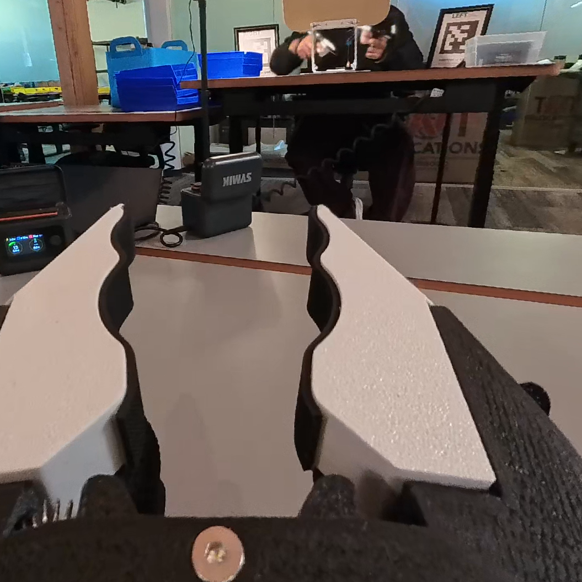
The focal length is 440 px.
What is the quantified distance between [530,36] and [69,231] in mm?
1783

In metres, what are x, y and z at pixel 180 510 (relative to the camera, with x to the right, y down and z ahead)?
(-0.047, 0.089, 0.188)

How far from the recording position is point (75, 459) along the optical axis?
64 millimetres

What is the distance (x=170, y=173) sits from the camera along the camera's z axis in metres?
3.221

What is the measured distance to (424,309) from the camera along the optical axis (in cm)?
9.7

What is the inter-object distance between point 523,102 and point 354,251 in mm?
4377

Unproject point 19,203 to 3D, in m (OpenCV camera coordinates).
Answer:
(-0.273, -0.089, 0.403)

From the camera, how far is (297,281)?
390 mm

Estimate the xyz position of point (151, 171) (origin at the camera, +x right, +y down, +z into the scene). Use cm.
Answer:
(-17.9, -15.4, 53.4)

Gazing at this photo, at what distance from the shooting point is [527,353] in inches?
12.01

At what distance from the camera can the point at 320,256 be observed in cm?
10.9

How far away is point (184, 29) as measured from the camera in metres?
3.555

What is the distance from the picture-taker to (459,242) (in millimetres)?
483

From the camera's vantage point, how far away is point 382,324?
9.2cm
